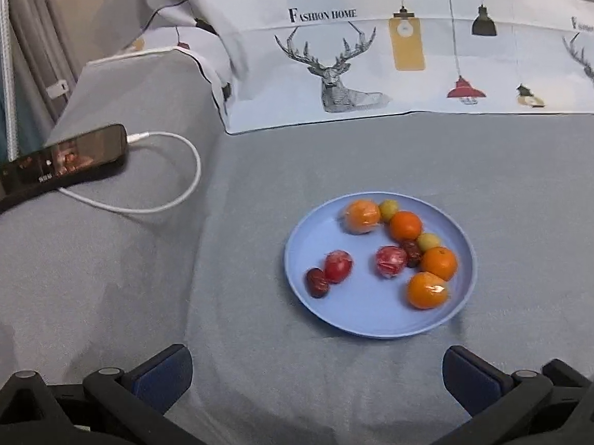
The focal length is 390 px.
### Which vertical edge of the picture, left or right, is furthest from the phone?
right

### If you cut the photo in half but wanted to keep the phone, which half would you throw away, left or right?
right

